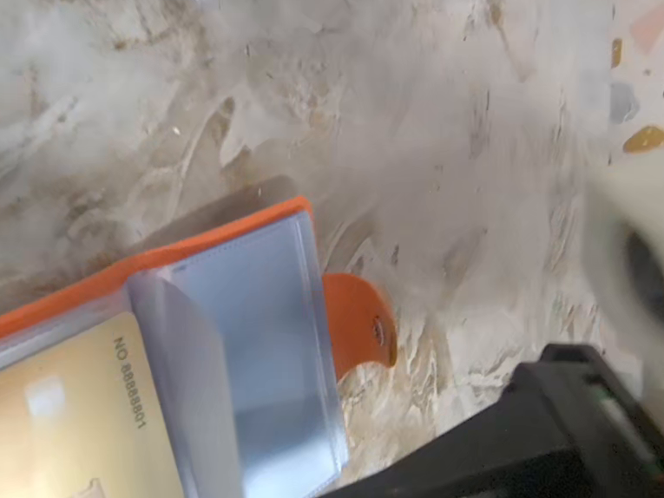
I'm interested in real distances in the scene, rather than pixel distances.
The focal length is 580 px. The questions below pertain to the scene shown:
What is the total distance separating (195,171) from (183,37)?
38mm

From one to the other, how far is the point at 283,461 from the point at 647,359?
0.126 meters

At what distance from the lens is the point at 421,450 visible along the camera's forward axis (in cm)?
15.3

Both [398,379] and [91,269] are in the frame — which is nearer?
[91,269]

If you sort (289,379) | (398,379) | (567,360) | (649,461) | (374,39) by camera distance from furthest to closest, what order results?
(398,379) > (374,39) > (289,379) > (567,360) > (649,461)

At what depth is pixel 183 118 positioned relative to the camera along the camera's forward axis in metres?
0.178

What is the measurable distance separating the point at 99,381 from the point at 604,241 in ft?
0.400

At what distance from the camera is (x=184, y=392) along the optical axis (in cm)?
16.5

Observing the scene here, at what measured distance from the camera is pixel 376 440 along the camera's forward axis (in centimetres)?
27.5

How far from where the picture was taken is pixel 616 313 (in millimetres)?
119

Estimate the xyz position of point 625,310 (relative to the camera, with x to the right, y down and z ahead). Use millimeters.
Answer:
(53, 11, 116)

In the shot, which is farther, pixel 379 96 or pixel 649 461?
pixel 379 96

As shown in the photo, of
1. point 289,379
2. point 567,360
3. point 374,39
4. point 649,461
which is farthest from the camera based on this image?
point 374,39

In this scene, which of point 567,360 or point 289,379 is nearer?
point 567,360

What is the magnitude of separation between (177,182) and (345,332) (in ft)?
0.307

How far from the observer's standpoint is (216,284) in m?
0.178

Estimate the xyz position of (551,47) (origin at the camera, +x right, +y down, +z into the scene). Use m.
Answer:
(0.155, -0.136, 0.451)

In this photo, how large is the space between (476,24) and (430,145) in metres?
0.085

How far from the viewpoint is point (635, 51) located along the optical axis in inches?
25.41

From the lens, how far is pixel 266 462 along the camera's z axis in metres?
0.197

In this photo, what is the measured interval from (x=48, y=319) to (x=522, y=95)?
349 mm

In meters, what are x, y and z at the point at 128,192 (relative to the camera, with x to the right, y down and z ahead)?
(-0.059, -0.015, 0.162)

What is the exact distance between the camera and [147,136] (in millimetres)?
167
